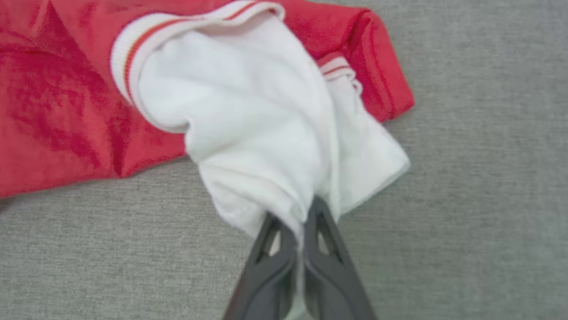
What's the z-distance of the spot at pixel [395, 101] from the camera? about 15.4 centimeters
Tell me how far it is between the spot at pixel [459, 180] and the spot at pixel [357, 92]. about 6.0 centimeters
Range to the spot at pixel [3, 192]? about 15.5 centimeters
